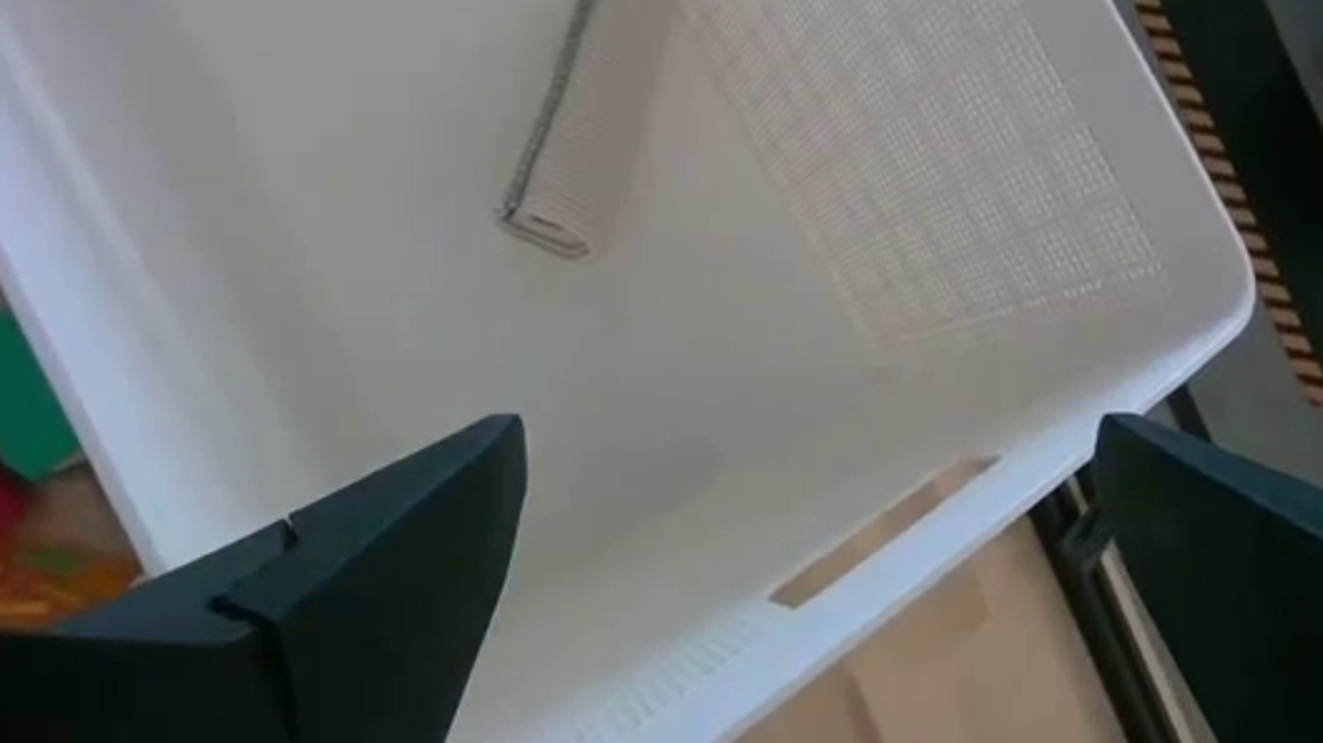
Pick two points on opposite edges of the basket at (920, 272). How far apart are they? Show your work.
Real span: about 31.0 cm
Edges: (26, 323), (1241, 323)
Apparent span = 1241 - 26 = 1215 px
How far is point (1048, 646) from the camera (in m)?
0.457
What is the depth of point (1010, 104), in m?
0.315
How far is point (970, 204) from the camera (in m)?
0.349
